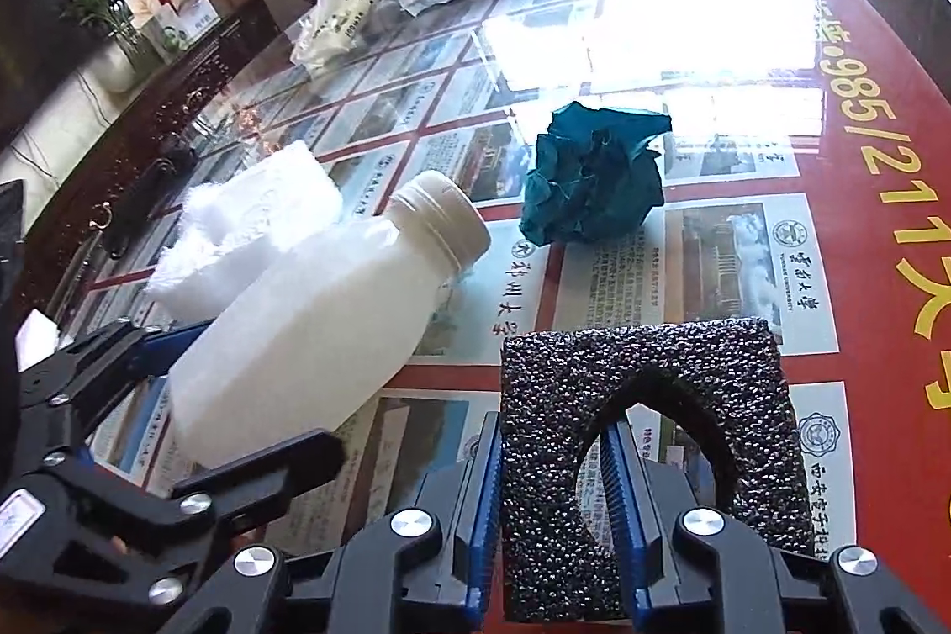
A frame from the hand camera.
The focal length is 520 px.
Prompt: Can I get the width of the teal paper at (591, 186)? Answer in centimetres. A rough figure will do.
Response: 5 centimetres.

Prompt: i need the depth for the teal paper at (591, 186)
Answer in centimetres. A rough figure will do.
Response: 18 centimetres.

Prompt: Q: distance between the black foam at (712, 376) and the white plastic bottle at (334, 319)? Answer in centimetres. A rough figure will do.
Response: 11 centimetres.

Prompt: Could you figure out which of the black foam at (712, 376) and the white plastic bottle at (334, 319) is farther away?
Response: The white plastic bottle.

